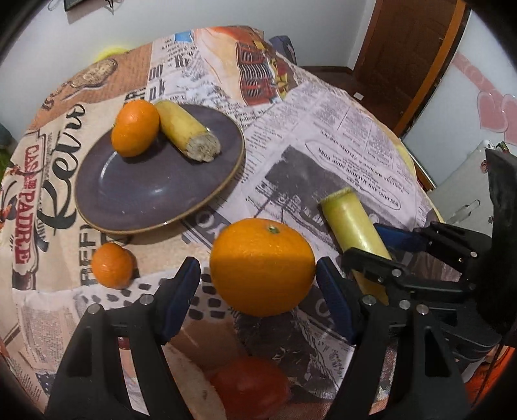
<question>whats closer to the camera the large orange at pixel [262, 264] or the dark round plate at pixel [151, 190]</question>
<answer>large orange</answer>
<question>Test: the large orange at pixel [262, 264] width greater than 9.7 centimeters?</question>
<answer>no</answer>
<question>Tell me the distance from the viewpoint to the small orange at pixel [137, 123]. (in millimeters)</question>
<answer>156</answer>
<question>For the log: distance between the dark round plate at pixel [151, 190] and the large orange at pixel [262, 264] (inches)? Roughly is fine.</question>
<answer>5</answer>
